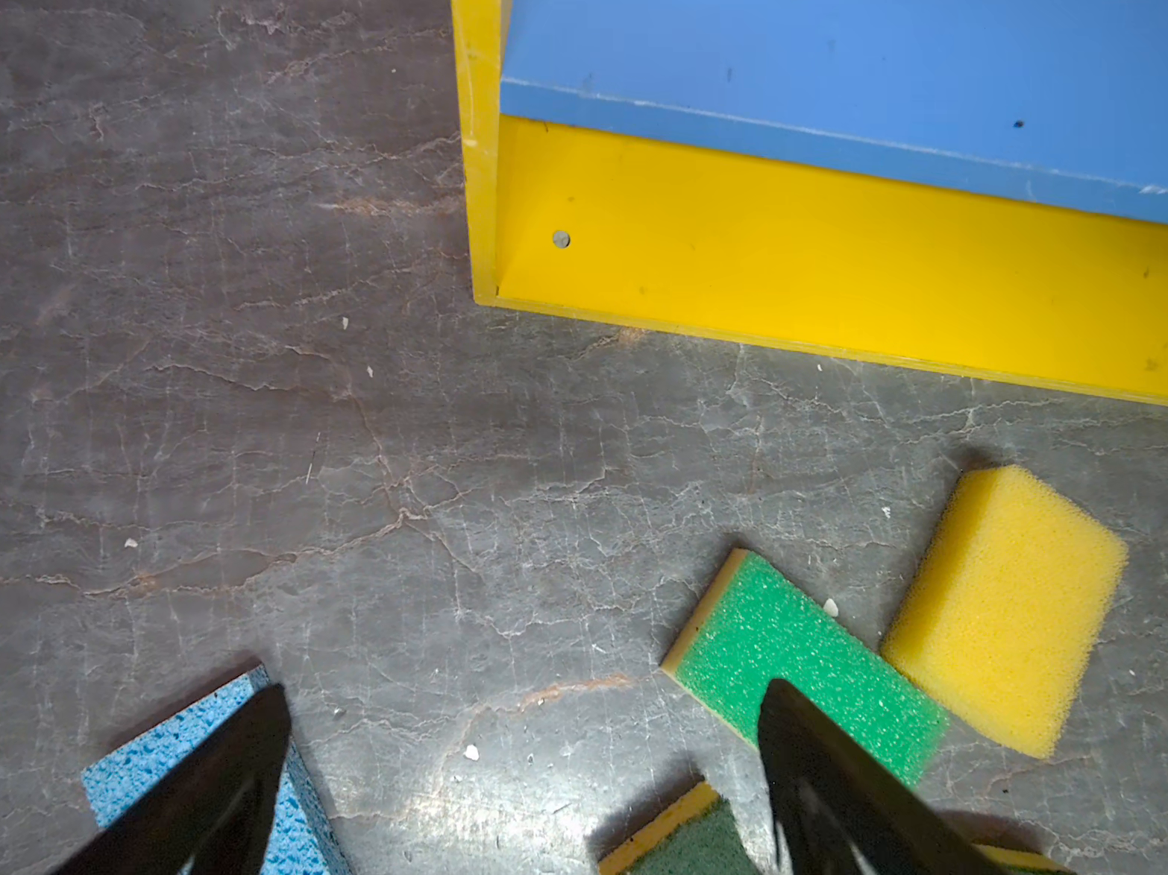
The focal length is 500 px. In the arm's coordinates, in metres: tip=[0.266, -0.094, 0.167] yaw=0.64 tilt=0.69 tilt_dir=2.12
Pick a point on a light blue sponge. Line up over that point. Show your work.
Light blue sponge: pixel (128, 776)
Spot straight below the gripper: (501, 606)
Error right in the image ≈ -0.157 m
Error up in the image ≈ -0.062 m
Image right, in the arm's axes = (cos(yaw), sin(yaw)) = (cos(0.64), sin(0.64)) = (0.802, 0.597)
Image up, in the arm's axes = (-sin(yaw), cos(yaw)) = (-0.597, 0.802)
Move = error right · image right + error up · image up = -0.157 · (0.802, 0.597) + (-0.062) · (-0.597, 0.802) = (-0.089, -0.143) m
Goal = tip + move = (0.266, -0.094) + (-0.089, -0.143) = (0.177, -0.237) m
Distance to move = √((-0.089)² + (-0.143)²) = 0.168 m
Lined up to begin with (within 0.02 m)? 0.168 ≥ 0.02, so no
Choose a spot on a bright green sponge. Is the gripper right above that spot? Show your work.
Bright green sponge: pixel (760, 634)
Spot straight below the gripper: (501, 606)
Error right in the image ≈ 0.120 m
Error up in the image ≈ -0.011 m
Image right, in the arm's axes = (cos(yaw), sin(yaw)) = (cos(0.64), sin(0.64)) = (0.802, 0.597)
Image up, in the arm's axes = (-sin(yaw), cos(yaw)) = (-0.597, 0.802)
Move = error right · image right + error up · image up = 0.120 · (0.802, 0.597) + (-0.011) · (-0.597, 0.802) = (0.103, 0.063) m
Goal = tip + move = (0.266, -0.094) + (0.103, 0.063) = (0.369, -0.031) m
Distance to move = √(0.103² + 0.063²) = 0.121 m
Lined up (within 0.02 m)? 0.121 ≥ 0.02, so no
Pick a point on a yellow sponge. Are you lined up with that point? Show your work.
Yellow sponge: pixel (993, 630)
Spot straight below the gripper: (501, 606)
Error right in the image ≈ 0.231 m
Error up in the image ≈ -0.010 m
Image right, in the arm's axes = (cos(yaw), sin(yaw)) = (cos(0.64), sin(0.64)) = (0.802, 0.597)
Image up, in the arm's axes = (-sin(yaw), cos(yaw)) = (-0.597, 0.802)
Move = error right · image right + error up · image up = 0.231 · (0.802, 0.597) + (-0.010) · (-0.597, 0.802) = (0.191, 0.130) m
Goal = tip + move = (0.266, -0.094) + (0.191, 0.130) = (0.457, 0.036) m
Distance to move = √(0.191² + 0.130²) = 0.231 m
Lined up (within 0.02 m)? 0.231 ≥ 0.02, so no
